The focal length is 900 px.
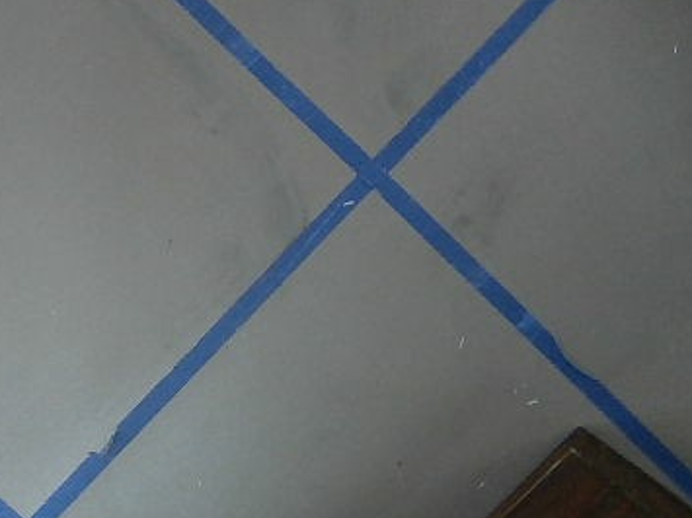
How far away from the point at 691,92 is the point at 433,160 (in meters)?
0.125

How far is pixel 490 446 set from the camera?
45.6 centimetres

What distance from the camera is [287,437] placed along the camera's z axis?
0.444m

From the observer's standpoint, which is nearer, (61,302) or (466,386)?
(61,302)

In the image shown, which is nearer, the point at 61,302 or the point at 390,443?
the point at 61,302

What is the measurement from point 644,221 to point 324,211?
15.4 cm

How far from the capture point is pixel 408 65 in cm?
42.9

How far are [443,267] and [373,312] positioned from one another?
4.0 cm

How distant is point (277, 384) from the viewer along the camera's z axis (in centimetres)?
44.0

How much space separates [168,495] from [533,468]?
182 mm

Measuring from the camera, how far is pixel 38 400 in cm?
42.7

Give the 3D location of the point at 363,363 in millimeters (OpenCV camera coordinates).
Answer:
(8, 51, 444)

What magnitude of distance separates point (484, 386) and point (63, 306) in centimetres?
20.9

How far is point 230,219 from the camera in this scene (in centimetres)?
42.7

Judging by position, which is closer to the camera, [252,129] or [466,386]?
[252,129]

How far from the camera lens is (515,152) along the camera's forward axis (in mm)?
440

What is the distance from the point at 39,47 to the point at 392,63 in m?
0.165

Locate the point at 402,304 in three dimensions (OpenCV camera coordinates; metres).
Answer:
(0.027, 0.022, 0.442)

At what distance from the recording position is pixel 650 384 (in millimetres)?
462

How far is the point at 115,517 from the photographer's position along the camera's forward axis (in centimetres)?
43.8

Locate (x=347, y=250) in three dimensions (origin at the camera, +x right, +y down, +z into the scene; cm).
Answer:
(0.1, -0.4, 43.6)
